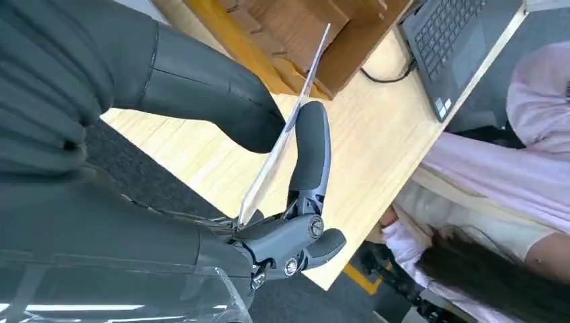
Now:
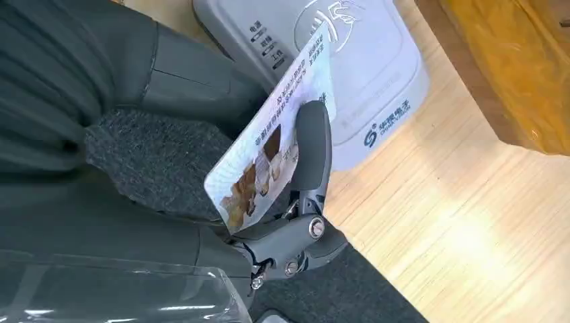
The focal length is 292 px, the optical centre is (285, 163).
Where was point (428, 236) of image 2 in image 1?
[217, 154]
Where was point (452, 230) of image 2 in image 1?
[235, 151]
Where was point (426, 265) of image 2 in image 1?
[220, 176]
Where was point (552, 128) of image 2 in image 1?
[264, 75]
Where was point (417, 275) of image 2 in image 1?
[214, 183]
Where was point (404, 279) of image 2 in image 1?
[204, 186]
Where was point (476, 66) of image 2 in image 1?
[220, 36]
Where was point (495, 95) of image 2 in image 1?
[237, 55]
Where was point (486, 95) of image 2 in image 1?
[235, 56]
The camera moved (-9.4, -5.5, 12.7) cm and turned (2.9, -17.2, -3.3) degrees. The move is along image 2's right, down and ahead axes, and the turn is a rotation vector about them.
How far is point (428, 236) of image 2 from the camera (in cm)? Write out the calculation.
Match in image 1: (217, 154)
Lens distortion: small
Corrected for the turn = (217, 154) rotated by (-2.9, 17.2, 3.3) degrees = (306, 168)
Disparity in x = 306 - 428 = -122 px
Pixels from centre = 306 - 285 = 21 px
Depth = (focal length * move right - pixels from centre * move ahead) / disparity = (292 * (-9.4) - 21 * 12.7) / (-122) = (-2744.8 - 266.7) / (-122) = -3011.5 / (-122) = 24.7 cm
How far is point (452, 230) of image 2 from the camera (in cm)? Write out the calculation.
Match in image 1: (235, 151)
Lens distortion: small
Corrected for the turn = (235, 151) rotated by (-2.9, 17.2, 3.3) degrees = (324, 166)
Disparity in x = 324 - 452 = -128 px
Pixels from centre = 324 - 285 = 39 px
Depth = (focal length * move right - pixels from centre * move ahead) / disparity = (292 * (-9.4) - 39 * 12.7) / (-128) = (-2744.8 - 495.3) / (-128) = -3240.1 / (-128) = 25.3 cm
